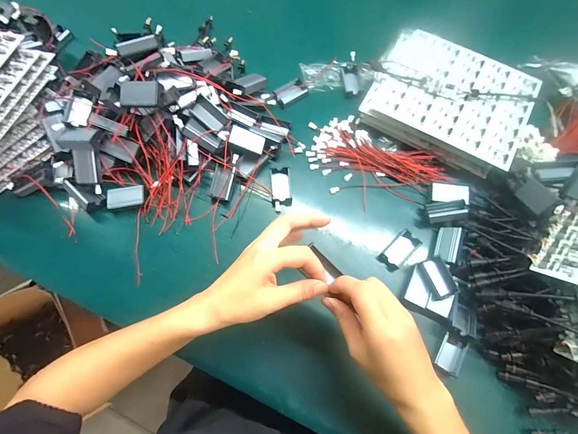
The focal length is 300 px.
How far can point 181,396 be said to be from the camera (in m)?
0.511

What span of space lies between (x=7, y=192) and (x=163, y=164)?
22.4 cm

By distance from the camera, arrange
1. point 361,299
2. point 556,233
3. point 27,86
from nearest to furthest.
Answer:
point 361,299, point 556,233, point 27,86

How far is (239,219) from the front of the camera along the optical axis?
42.9cm

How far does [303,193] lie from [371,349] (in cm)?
24.7

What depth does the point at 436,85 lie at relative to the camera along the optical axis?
44.2 centimetres

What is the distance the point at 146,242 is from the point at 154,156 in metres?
0.121

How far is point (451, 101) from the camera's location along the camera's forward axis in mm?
440

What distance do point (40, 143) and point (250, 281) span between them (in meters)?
0.405

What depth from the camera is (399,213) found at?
43.8 cm

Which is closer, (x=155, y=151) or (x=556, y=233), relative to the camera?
(x=556, y=233)

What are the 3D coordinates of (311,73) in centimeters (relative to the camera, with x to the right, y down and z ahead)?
(3.9, -24.3, 51.2)

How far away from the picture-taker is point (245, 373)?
0.376 metres

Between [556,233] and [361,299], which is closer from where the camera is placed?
[361,299]

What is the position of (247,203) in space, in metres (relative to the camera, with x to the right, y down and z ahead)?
(-0.060, -0.020, 0.435)

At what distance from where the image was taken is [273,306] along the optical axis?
0.922ft

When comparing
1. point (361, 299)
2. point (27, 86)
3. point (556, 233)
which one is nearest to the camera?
point (361, 299)

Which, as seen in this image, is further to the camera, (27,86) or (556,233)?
(27,86)

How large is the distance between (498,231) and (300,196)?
267 millimetres

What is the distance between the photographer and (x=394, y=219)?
0.437 m

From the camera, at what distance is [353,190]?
17.57 inches

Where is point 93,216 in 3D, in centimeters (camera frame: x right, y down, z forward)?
(-27.4, -0.1, 42.1)

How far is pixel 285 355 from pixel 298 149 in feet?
0.958
